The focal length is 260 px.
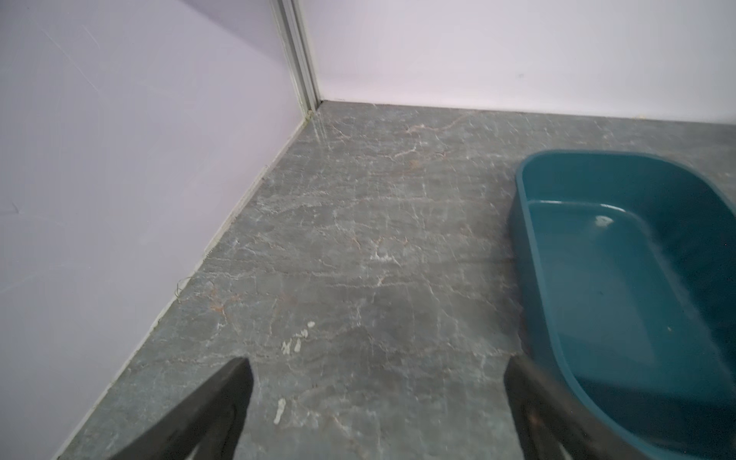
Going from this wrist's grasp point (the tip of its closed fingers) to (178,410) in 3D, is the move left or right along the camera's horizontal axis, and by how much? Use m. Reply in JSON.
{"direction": "left", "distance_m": 0.052}

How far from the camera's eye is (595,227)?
285 millimetres

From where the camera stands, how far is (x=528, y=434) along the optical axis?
82 millimetres

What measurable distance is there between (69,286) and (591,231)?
0.514 m

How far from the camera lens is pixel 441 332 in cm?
24.1

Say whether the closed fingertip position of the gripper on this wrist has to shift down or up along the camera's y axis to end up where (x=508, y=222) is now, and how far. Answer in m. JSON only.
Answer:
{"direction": "up", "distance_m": 0.056}

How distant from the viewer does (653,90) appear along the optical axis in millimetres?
394

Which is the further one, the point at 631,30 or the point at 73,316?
the point at 631,30

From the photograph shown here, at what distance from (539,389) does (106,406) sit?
348 millimetres

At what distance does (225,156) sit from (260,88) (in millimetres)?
132

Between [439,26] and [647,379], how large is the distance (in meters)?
0.478

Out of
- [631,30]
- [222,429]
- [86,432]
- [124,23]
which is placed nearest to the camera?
[222,429]

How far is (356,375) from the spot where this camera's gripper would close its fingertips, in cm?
15.2

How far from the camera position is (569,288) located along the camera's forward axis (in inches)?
9.77

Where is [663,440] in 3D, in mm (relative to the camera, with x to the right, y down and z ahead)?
(203, 140, 181)

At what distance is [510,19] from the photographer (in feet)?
1.271

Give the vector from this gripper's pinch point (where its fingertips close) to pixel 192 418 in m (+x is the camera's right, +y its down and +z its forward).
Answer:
(-0.047, -0.004, -0.026)

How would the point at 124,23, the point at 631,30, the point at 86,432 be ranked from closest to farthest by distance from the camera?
the point at 86,432 → the point at 124,23 → the point at 631,30

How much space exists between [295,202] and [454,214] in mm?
216

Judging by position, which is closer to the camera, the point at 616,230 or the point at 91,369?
the point at 91,369

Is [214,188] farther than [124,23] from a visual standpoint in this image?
Yes

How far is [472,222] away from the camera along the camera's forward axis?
1.018ft

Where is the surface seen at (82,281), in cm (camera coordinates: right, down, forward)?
(-26.8, 4.8, 23.8)

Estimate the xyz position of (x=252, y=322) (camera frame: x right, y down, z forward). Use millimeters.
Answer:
(-125, 92, 267)

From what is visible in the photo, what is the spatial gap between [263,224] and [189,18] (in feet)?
0.794

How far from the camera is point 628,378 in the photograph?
20.3 centimetres

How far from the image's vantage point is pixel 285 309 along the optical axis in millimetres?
271
